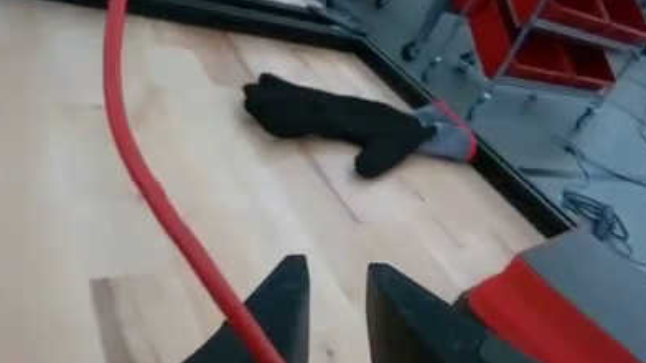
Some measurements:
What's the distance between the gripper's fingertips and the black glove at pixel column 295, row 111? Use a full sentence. The distance from the fingertips to the black glove at pixel column 295, row 111 is 32.1 centimeters.
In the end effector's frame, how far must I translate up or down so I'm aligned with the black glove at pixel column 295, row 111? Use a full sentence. For the arm to point straight at the black glove at pixel column 295, row 111, its up/down shift in gripper coordinates is 3.3 centimeters down.
